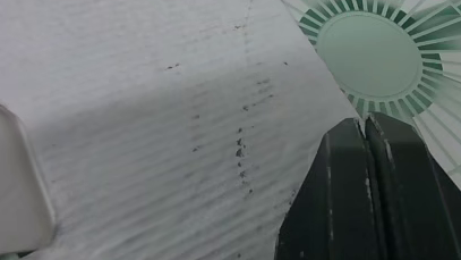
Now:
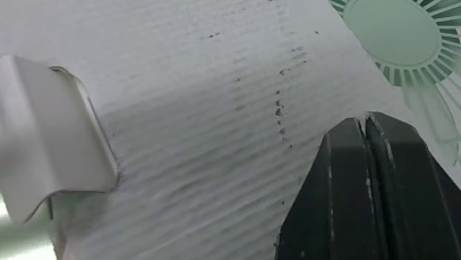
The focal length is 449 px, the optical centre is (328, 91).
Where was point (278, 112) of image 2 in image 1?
[238, 153]
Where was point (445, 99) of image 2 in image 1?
[423, 133]
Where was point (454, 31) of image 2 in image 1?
[437, 56]
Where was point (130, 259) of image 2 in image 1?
out of view
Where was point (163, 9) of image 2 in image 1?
[120, 35]
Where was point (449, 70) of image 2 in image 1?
[428, 101]
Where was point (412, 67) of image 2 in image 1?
[389, 99]
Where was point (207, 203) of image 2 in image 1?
[153, 259]
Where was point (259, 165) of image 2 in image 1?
[214, 213]
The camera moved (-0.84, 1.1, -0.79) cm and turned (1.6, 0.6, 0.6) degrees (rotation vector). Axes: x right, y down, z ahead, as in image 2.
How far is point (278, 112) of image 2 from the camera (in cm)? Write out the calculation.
In image 1: (238, 153)
Lens distortion: small
With the camera's turn undone = (238, 153) rotated by (-1.6, -0.6, -0.6) degrees = (233, 167)
Disparity in y = 167 - 112 = 55 px
Pixels from centre = 167 - 91 = 76 px
Depth = (focal length · move down - pixels from centre · move ahead) / disparity = (449 · 1.1 - 76 · (-0.79)) / 55 = (493.9 - (-60.04)) / 55 = 553.94 / 55 = 10.1 cm
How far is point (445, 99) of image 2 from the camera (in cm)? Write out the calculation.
In image 1: (423, 133)
Lens distortion: small
With the camera's turn undone = (423, 133) rotated by (-1.6, -0.6, -0.6) degrees = (419, 145)
Disparity in y = 145 - 99 = 46 px
Pixels from centre = 145 - 91 = 54 px
Depth = (focal length · move down - pixels from centre · move ahead) / disparity = (449 · 1.1 - 54 · (-0.79)) / 46 = (493.9 - (-42.66)) / 46 = 536.56 / 46 = 11.7 cm
